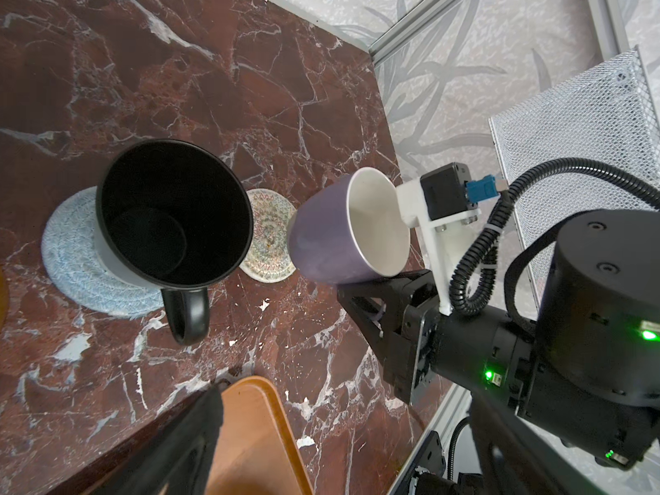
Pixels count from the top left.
The arm's lateral step to align the jaws with the lavender cup located at <347, 229> is 0.2 inches right.
The move that takes the tool tip to the black cup located at <174, 213>, in its own frame, is 5.9 inches left, 0.0 inches up and 7.0 inches forward.
Distance from the fingertips to the grey-blue coaster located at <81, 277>: 9.1 inches.
Along the camera's viewing axis, the lavender cup located at <347, 229> is 8.1 inches out.
